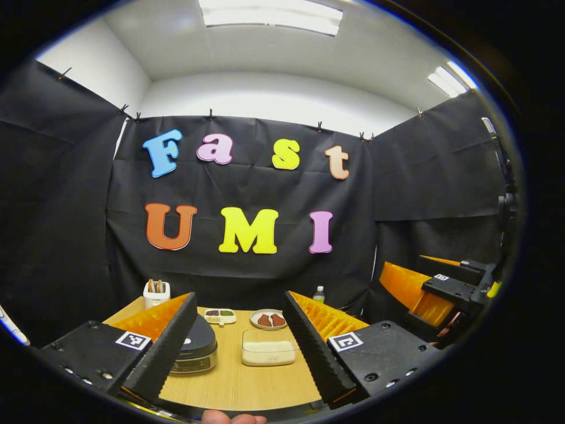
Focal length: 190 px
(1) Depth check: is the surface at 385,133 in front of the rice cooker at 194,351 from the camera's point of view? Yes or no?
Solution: no
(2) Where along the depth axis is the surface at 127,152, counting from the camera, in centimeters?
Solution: 84.1 centimeters
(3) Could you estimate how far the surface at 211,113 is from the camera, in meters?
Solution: 1.045 meters
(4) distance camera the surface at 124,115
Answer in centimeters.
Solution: 75.5 centimeters
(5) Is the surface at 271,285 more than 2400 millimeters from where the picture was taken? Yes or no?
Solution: no
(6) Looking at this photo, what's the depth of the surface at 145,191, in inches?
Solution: 35.0 inches
